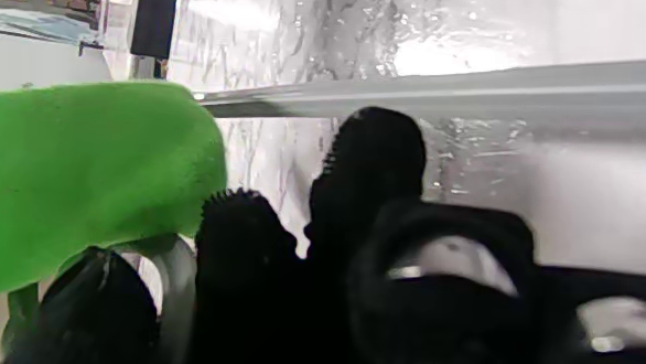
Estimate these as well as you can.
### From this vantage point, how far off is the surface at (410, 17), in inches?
It's 10.0 in away.

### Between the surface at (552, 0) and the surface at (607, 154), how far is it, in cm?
I'd say 5.1 cm.

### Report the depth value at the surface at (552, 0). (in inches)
About 7.1 in.

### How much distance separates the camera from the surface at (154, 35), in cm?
About 126.7 cm.

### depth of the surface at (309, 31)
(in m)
The camera is 0.359 m from the surface at (309, 31).

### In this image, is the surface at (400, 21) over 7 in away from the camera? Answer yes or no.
Yes.

